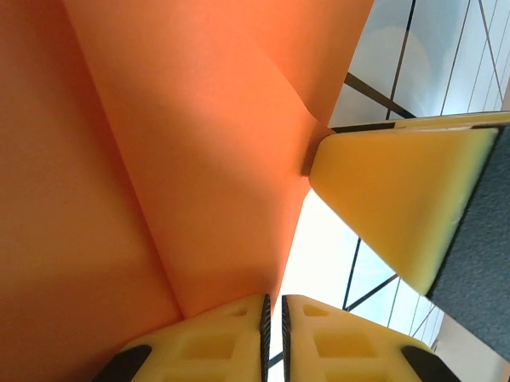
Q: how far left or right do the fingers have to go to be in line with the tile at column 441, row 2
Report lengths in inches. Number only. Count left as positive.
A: -3.4
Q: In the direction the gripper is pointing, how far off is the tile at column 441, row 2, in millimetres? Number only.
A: 129
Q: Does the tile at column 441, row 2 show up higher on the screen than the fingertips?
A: yes
